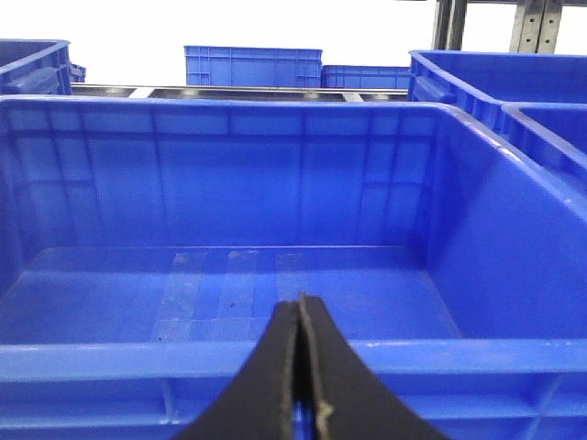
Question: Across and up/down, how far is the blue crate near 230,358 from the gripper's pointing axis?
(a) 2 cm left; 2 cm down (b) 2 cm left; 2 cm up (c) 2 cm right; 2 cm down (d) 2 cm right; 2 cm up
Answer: (a) 2 cm left; 2 cm down

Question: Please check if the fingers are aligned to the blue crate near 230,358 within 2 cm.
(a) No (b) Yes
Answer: (a) No

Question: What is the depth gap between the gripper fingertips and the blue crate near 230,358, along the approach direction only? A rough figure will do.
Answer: 2 cm

